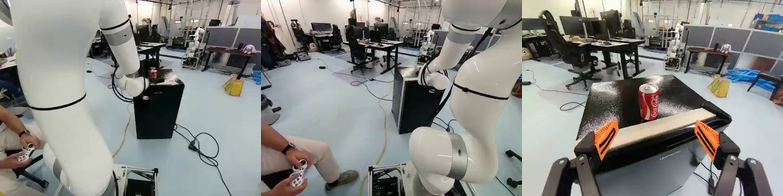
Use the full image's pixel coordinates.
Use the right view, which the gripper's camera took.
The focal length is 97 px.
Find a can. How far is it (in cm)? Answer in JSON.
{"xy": [649, 102], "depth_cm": 27.4}
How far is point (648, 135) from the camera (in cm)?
27.3
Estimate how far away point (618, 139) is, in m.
0.26
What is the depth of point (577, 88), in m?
1.90
